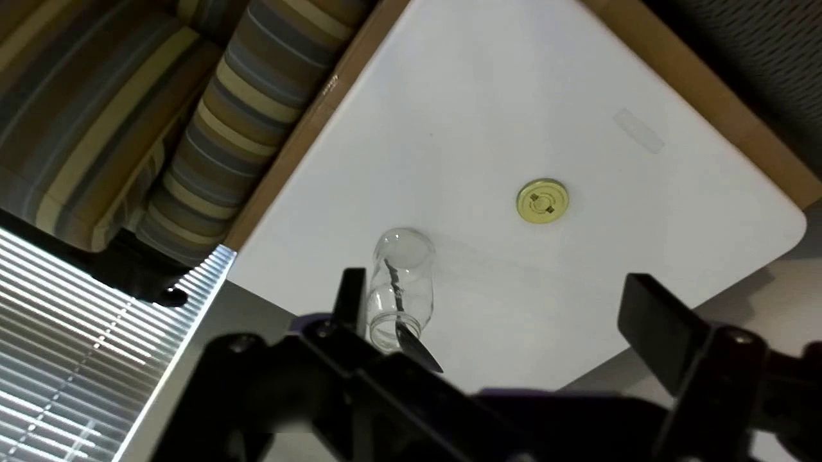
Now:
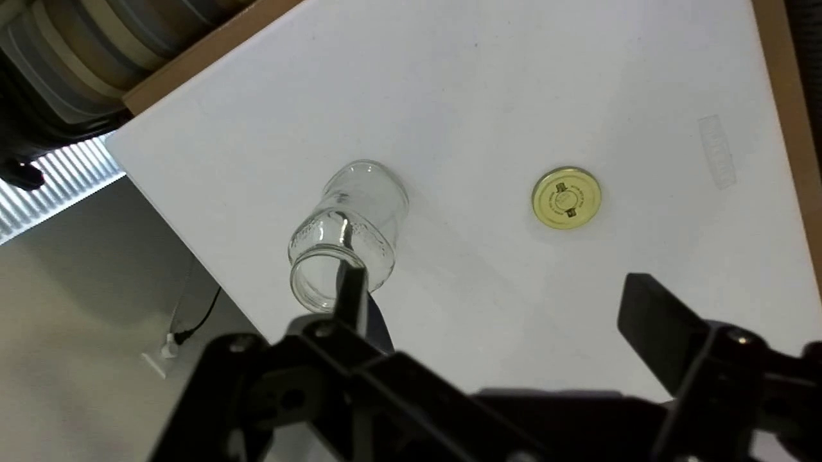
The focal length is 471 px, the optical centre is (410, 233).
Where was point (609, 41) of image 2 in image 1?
[520, 95]
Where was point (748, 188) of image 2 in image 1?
[677, 144]
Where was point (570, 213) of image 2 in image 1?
[549, 210]
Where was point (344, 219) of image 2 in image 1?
[392, 289]
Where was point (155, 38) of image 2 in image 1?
[225, 199]
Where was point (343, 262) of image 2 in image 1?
[398, 322]
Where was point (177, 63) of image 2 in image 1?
[247, 211]
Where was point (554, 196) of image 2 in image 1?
[532, 203]
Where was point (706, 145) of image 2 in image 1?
[627, 129]
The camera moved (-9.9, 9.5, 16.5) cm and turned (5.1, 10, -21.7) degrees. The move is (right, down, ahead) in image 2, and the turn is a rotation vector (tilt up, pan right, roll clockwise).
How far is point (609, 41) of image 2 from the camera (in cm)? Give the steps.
Same point in image 1: (520, 95)
Lens distortion: small
Corrected for the turn = (520, 95) rotated by (-5.1, -10, 21.7) degrees = (470, 175)
Disparity in x = 470 - 609 = -139 px
Pixels from centre = 470 - 410 = 60 px
Depth = (focal length * move right - pixels from centre * move ahead) / disparity = (471 * (-9.9) - 60 * 16.5) / (-139) = (-4662.9 - 990) / (-139) = -5652.9 / (-139) = 40.7 cm
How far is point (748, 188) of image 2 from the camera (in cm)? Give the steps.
Same point in image 1: (677, 144)
Lens distortion: small
Corrected for the turn = (677, 144) rotated by (-5.1, -10, 21.7) degrees = (583, 273)
Disparity in x = 583 - 748 = -165 px
Pixels from centre = 583 - 410 = 173 px
Depth = (focal length * move right - pixels from centre * move ahead) / disparity = (471 * (-9.9) - 173 * 16.5) / (-165) = (-4662.9 - 2854.5) / (-165) = -7517.4 / (-165) = 45.6 cm
